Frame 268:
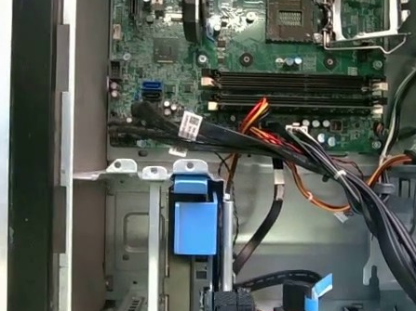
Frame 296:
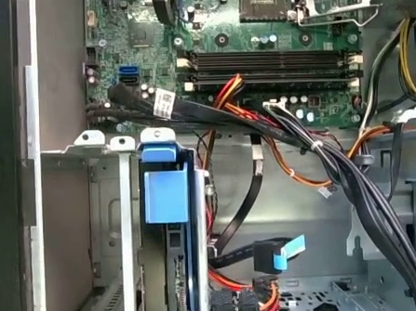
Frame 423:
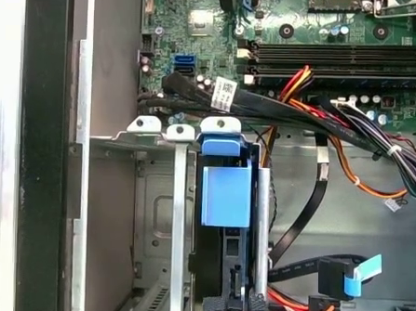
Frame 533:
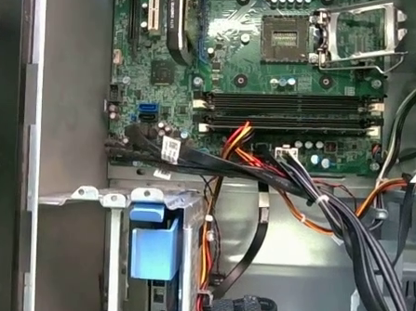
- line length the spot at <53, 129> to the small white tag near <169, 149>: 0.08 metres
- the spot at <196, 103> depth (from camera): 0.32 metres
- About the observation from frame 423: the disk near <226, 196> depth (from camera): 0.16 metres
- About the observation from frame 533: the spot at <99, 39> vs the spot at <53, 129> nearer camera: The spot at <53, 129>
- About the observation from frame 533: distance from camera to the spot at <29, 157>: 0.19 metres
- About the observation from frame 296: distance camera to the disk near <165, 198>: 0.19 metres
